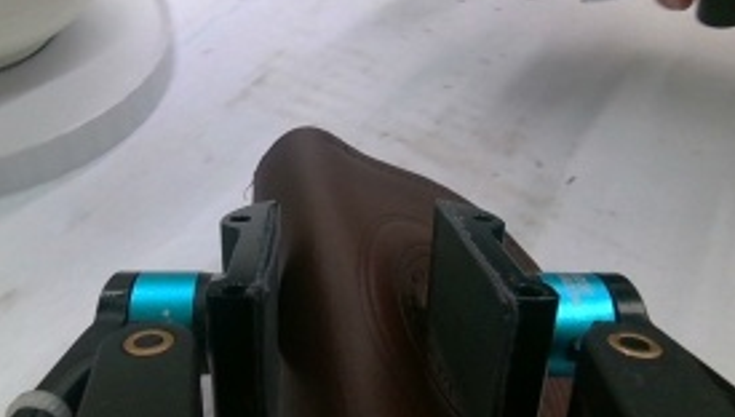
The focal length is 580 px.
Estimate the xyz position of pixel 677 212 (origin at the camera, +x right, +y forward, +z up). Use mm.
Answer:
(115, 230, -2)

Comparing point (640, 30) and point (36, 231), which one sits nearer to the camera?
point (36, 231)

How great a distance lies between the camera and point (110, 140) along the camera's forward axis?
0.19 m

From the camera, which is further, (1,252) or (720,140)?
(720,140)

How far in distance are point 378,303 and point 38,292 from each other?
0.10 m

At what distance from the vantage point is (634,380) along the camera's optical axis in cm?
6.7

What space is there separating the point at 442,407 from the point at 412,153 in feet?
0.44

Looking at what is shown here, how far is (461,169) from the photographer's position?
0.726 feet

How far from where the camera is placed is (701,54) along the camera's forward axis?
0.33 meters

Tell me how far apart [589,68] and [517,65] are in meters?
0.04

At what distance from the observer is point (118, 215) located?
17.3cm

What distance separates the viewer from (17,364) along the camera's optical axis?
13.4cm

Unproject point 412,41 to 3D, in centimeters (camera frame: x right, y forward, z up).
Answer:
(2.0, 27.9, 7.7)

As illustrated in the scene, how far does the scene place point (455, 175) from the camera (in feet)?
0.72

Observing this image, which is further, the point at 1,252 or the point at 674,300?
the point at 674,300

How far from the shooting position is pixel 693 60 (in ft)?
1.05

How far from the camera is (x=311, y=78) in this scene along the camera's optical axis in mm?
243

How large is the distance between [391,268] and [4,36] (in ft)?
0.43

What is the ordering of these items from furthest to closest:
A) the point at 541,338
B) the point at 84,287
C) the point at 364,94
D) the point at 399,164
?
the point at 364,94
the point at 399,164
the point at 84,287
the point at 541,338

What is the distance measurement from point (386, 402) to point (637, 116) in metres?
0.22

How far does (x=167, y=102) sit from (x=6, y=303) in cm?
9.8

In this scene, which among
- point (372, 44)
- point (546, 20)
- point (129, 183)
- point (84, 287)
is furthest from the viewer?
point (546, 20)

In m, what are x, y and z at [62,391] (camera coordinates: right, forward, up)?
(-0.038, 0.067, -0.023)
